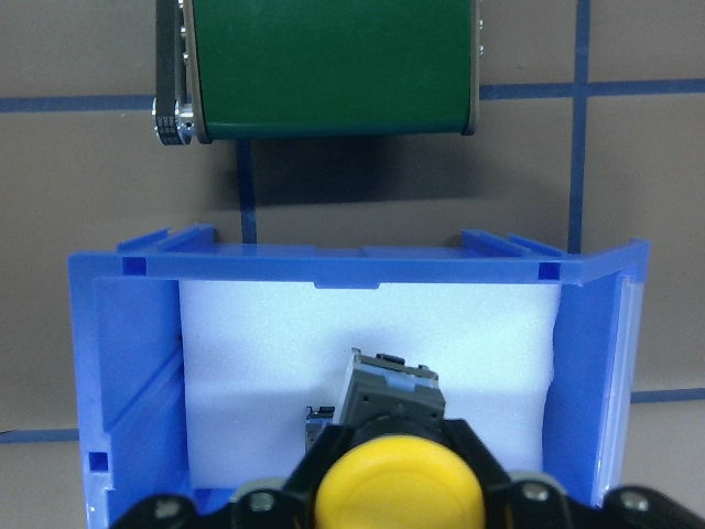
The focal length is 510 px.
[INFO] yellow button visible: Yes.
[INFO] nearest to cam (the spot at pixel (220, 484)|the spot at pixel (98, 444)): The spot at pixel (98, 444).
